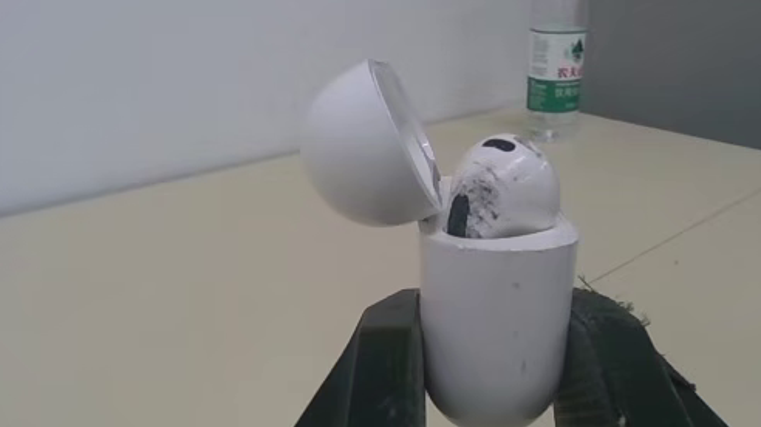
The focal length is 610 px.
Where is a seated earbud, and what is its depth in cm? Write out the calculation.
Position in the image: (500, 184)
Edge pixels: (450, 186), (559, 186)
Size in the image = 559 - 450 = 109 px
True size: about 1.4 cm
Depth = focal length * true size / size in the image = 610 * 1.4 / 109 = 7.8 cm
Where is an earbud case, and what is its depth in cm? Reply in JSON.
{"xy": [497, 325], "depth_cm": 7.5}
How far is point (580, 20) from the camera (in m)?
0.674
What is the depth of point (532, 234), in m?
0.076
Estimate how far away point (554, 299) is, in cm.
7.6
